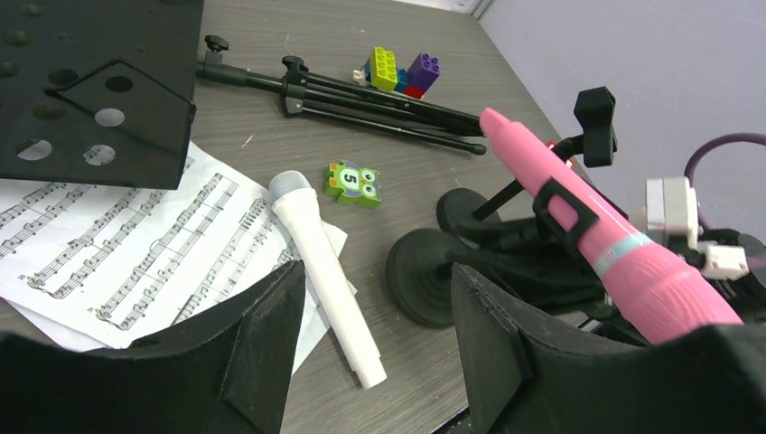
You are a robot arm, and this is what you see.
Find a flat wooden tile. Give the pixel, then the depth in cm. I can't tell, because I don't see any flat wooden tile.
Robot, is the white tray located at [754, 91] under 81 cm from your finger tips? I can't see the white tray here.
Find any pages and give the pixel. [135, 244]
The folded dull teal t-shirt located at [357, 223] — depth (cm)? This photo doesn't show any folded dull teal t-shirt.
